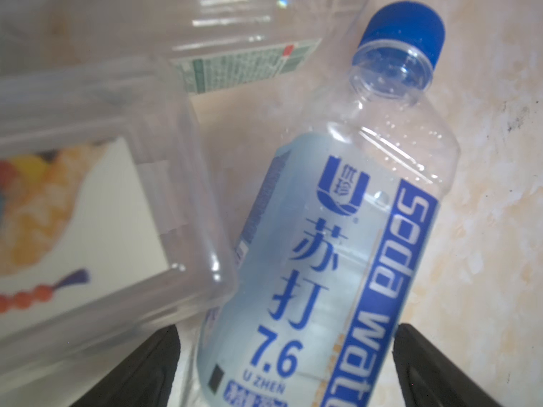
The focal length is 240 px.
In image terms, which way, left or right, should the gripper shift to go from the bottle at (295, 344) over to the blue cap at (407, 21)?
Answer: right
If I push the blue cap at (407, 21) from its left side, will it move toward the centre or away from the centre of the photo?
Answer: away from the centre
